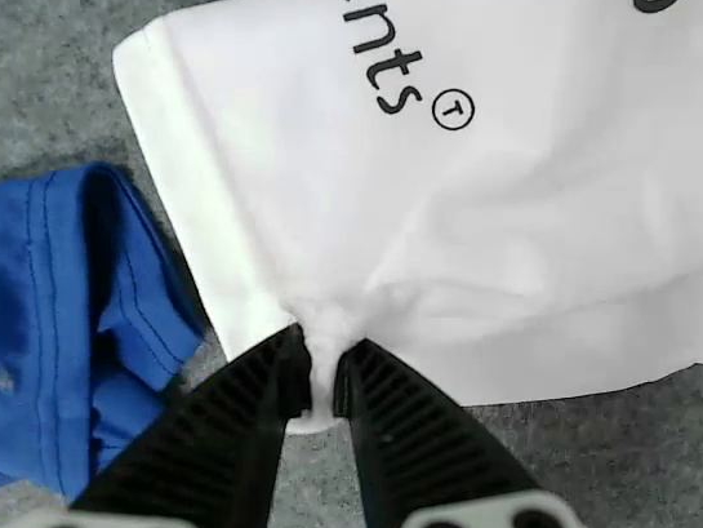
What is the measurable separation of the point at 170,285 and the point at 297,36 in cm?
8.9

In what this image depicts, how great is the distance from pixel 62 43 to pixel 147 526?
159 millimetres

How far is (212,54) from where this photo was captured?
6.31 inches

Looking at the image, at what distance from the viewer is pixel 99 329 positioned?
0.192 m

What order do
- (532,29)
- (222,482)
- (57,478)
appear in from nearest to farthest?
(222,482) < (532,29) < (57,478)

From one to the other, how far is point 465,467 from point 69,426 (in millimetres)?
154

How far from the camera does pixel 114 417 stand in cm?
19.9

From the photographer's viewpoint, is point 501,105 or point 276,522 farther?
point 276,522

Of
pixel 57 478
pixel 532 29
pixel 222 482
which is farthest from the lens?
pixel 57 478

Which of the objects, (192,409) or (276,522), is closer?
(192,409)

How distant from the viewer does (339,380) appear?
0.129m

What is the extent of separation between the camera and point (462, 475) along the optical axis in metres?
0.087

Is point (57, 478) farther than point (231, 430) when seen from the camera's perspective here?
Yes

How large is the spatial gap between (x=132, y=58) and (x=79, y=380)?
10.2 cm

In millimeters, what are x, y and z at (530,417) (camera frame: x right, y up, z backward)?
(67, -58, -225)

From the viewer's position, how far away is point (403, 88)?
6.40 inches

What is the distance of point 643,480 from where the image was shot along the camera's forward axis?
23.5cm

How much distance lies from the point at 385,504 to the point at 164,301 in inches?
4.95

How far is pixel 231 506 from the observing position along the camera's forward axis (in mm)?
81

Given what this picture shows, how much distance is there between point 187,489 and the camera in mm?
84

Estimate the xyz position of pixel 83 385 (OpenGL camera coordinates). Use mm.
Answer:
(-87, -39, -191)

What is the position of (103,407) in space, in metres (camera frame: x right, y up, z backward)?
(-0.083, -0.048, -0.197)
